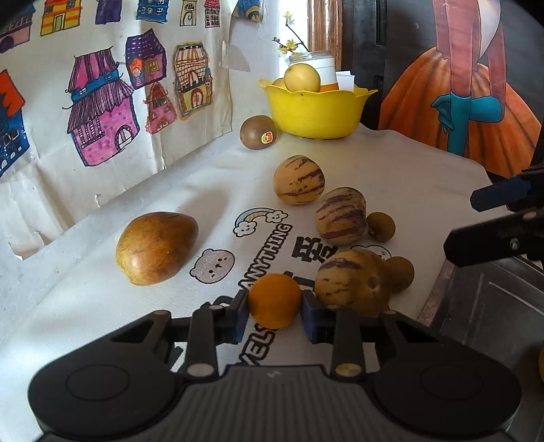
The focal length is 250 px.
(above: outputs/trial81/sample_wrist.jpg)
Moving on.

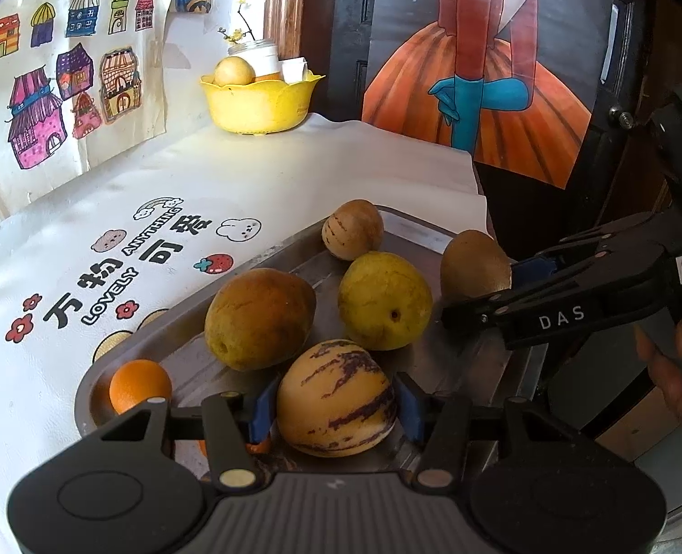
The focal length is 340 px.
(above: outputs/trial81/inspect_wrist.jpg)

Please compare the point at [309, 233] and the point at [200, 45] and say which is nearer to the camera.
point at [309, 233]
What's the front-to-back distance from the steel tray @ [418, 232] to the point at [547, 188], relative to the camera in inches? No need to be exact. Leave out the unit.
19
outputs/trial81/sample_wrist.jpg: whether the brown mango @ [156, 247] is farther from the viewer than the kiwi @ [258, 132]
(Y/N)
N
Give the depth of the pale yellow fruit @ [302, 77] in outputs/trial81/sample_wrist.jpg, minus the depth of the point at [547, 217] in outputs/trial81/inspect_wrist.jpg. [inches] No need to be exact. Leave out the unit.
-21
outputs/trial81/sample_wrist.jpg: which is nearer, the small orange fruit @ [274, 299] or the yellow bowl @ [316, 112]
small orange fruit
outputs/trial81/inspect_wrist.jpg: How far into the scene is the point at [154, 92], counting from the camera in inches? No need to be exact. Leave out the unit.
16
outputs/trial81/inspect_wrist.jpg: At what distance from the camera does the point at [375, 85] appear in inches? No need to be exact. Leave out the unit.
30
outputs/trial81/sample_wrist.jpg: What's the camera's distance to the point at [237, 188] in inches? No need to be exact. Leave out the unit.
12
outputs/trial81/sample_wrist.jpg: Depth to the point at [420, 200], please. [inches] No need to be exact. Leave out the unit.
11
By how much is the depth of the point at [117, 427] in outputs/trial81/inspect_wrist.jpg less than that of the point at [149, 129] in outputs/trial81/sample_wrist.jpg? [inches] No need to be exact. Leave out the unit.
6
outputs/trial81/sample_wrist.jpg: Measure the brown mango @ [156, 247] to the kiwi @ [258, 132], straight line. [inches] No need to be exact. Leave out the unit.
11
